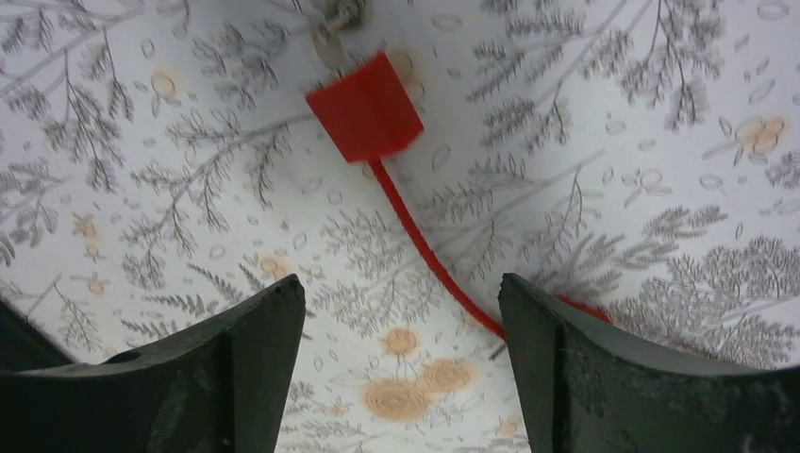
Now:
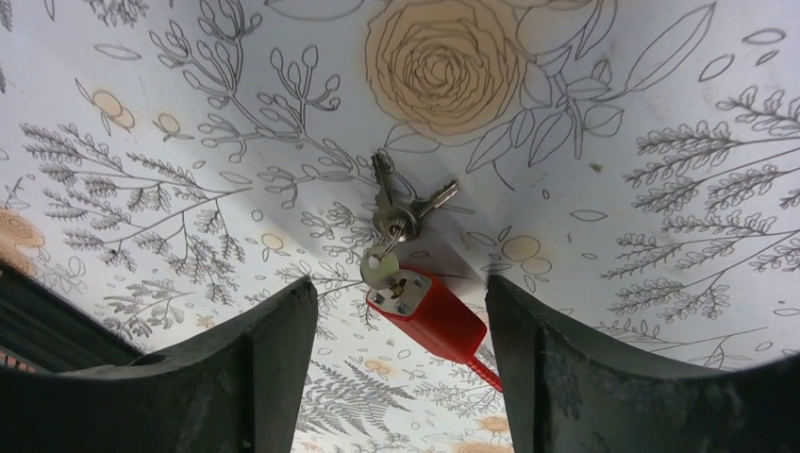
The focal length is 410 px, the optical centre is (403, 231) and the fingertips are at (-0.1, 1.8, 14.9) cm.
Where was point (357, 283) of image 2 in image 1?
[249, 136]
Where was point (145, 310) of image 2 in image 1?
[10, 216]
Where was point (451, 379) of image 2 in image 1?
[349, 275]
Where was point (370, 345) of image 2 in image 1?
[265, 234]
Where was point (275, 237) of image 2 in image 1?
[165, 78]
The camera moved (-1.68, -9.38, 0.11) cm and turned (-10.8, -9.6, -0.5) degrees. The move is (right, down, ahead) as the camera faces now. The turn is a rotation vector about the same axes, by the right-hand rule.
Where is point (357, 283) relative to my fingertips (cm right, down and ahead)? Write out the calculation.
Match in image 1: (249, 136)
Lens distortion: small
With the camera's turn undone = (249, 136) rotated by (10.8, 9.6, 0.5) degrees = (318, 55)
Parallax in y = 55 − 283 = -228 px
Pixels from centre = 55 − 231 = -176 px
Depth = (focal length × move down − pixels from centre × move ahead) / parallax = (410 × (-9.38) − (-176) × 0.11) / (-228) = (-3845.8 − (-19.36)) / (-228) = -3826.44 / (-228) = 16.8 cm
Right of the camera = (x − centre x) × depth / focal length = (357 − 403) × 16.8 / 410 = -1.9 cm
Down from the camera = (y − centre y) × depth / focal length = (283 − 231) × 16.8 / 410 = 2.1 cm
Offset = (right, down, depth) − fingertips = (-1.9, 2.1, 16.8) − (-0.1, 1.8, 14.9) = (-1.8, 0.3, 1.9) cm
Between the fingers? maybe
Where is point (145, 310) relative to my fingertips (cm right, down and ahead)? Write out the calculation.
Match in image 1: (10, 216)
Lens distortion: small
With the camera's turn undone = (10, 216) rotated by (10.8, 9.6, 0.5) degrees = (118, 141)
Parallax in y = 141 − 310 = -169 px
Pixels from centre = 141 − 231 = -90 px
Depth = (focal length × move down − pixels from centre × move ahead) / parallax = (410 × (-9.38) − (-90) × 0.11) / (-169) = (-3845.8 − (-9.9)) / (-169) = -3835.9 / (-169) = 22.7 cm
Right of the camera ≈ -14.5 cm
Down from the camera ≈ 4.4 cm
Offset = (right, down, depth) − fingertips = (-14.5, 4.4, 22.7) − (-0.1, 1.8, 14.9) = (-14.4, 2.6, 7.8) cm
Between the fingers? no
